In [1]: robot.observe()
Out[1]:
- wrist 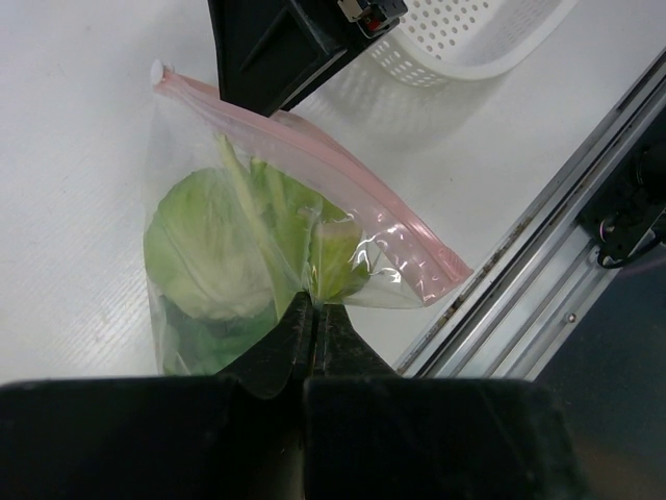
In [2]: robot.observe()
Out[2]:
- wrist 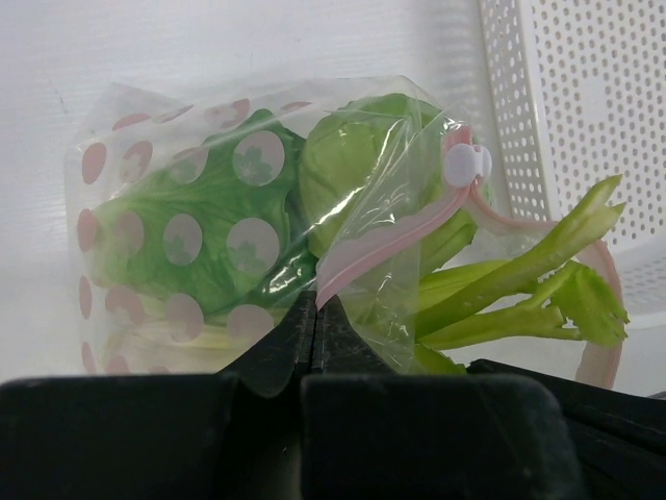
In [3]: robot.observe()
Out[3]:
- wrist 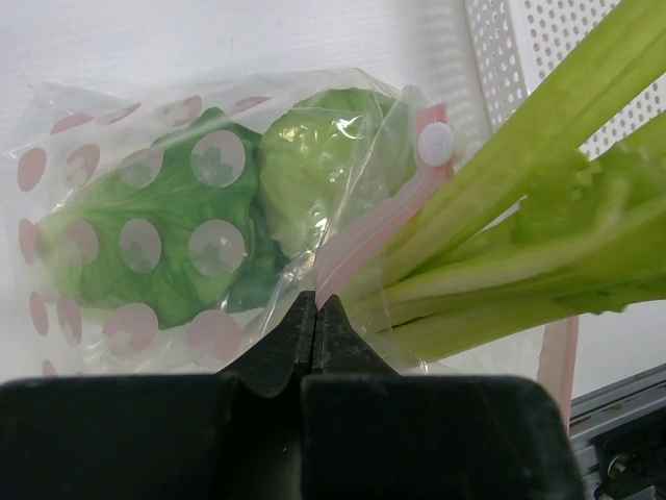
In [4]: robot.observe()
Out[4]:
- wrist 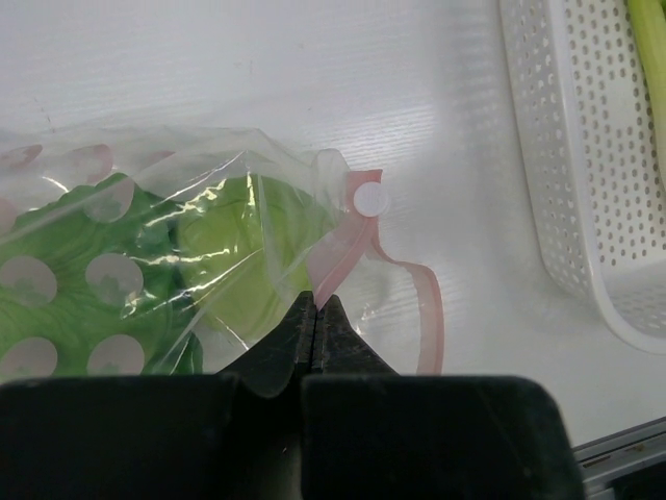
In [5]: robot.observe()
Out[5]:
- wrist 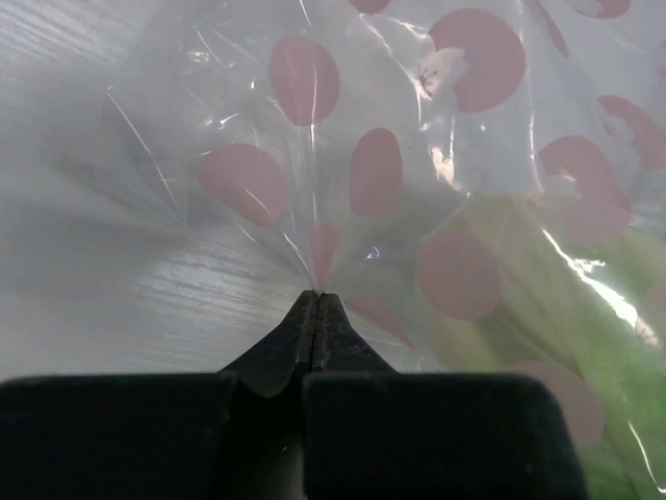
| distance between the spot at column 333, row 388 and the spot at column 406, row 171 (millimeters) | 180 |
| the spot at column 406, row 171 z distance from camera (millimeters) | 203 |
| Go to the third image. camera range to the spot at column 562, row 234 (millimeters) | 118 |
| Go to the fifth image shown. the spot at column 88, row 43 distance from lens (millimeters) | 131 |
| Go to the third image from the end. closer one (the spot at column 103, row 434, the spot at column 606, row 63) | spot at column 103, row 434 |
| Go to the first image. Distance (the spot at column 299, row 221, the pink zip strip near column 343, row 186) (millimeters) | 22 |
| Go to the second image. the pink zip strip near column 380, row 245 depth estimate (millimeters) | 142 |
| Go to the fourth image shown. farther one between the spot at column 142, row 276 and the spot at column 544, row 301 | spot at column 544, row 301 |
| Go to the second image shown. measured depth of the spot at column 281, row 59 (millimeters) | 310 |
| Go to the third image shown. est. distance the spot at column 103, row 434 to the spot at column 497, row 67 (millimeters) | 335 |
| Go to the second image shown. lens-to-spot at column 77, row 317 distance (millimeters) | 300 |
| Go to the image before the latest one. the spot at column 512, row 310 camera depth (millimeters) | 343 |
